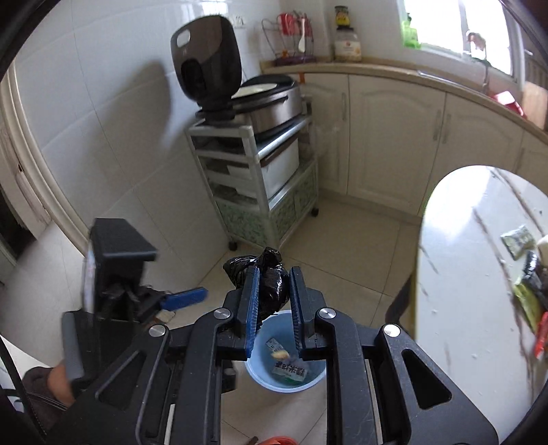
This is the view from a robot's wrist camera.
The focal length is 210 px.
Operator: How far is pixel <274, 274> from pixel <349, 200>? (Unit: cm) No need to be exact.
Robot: About 112 centimeters.
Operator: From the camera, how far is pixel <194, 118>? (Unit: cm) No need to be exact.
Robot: About 70 centimeters.
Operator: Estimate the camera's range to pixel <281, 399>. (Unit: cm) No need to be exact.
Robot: About 53 centimeters.
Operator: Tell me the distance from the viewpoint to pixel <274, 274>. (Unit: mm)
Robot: About 119 millimeters.
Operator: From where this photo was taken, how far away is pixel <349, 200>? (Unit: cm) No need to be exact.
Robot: About 114 centimeters.
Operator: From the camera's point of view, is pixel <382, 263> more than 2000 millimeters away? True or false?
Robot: False.
